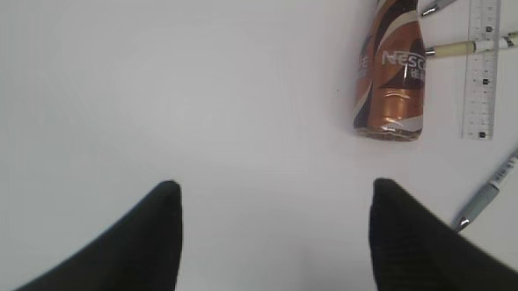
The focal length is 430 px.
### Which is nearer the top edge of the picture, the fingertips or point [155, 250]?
the fingertips

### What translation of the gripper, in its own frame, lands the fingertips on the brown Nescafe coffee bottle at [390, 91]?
3.7 inches to the right; 2.0 inches down; 9.1 inches forward

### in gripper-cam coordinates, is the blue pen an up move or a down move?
down

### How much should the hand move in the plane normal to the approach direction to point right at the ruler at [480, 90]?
7.6 inches to the right; 2.6 inches down

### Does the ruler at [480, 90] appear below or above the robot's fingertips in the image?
above

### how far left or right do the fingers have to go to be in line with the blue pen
6.7 inches to the right

